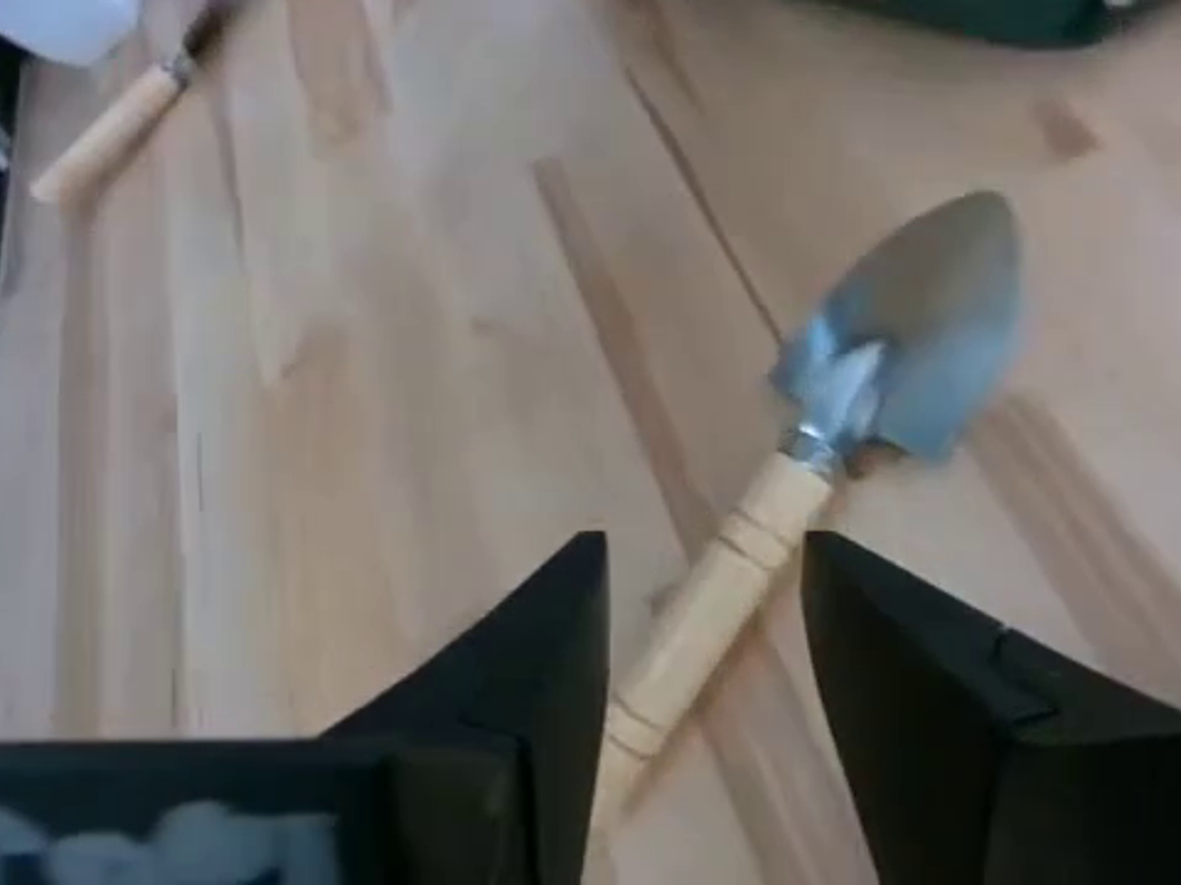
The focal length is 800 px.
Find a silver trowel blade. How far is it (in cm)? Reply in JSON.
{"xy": [926, 296], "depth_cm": 17.7}
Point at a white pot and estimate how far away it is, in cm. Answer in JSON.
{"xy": [67, 40], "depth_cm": 46.7}
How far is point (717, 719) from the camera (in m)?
0.178
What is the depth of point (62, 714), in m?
0.285
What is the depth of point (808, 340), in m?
0.186
